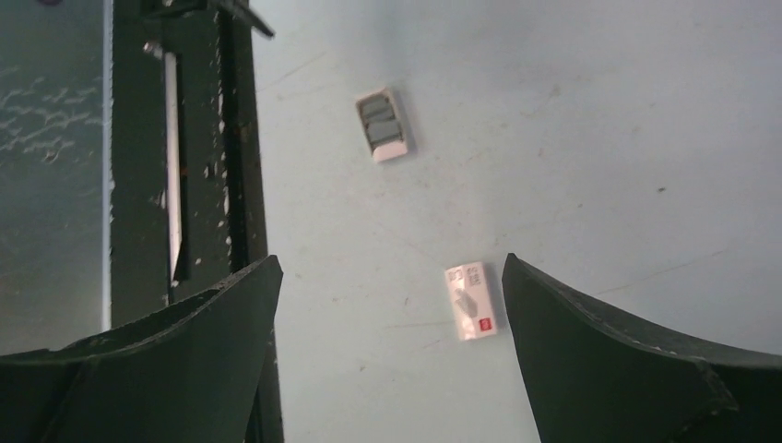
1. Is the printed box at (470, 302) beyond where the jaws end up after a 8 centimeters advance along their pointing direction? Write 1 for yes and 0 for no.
0
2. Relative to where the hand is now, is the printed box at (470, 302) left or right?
Right for the printed box at (470, 302).
